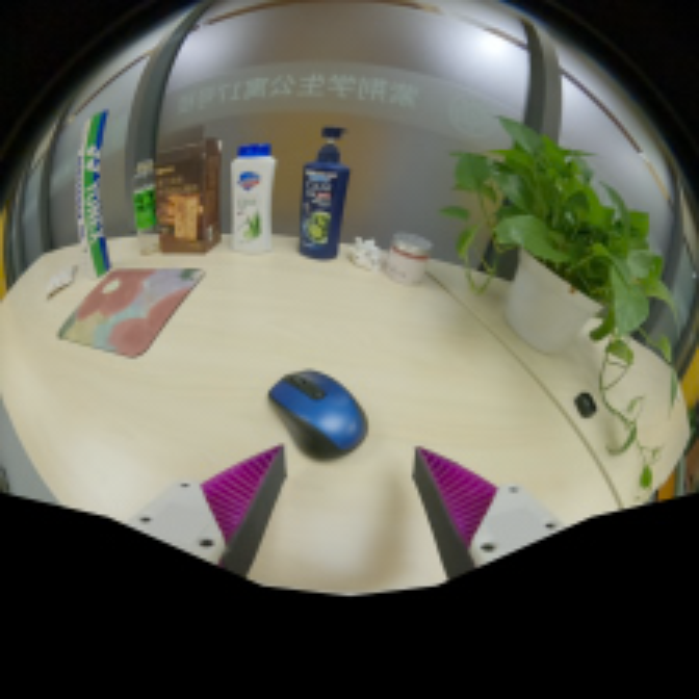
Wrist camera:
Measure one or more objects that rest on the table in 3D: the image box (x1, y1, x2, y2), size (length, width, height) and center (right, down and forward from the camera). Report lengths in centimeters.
blue computer mouse: [268, 371, 368, 459]; [8.1, 5.3, 3.6]; [-2.7, 5.5, 22.0] cm

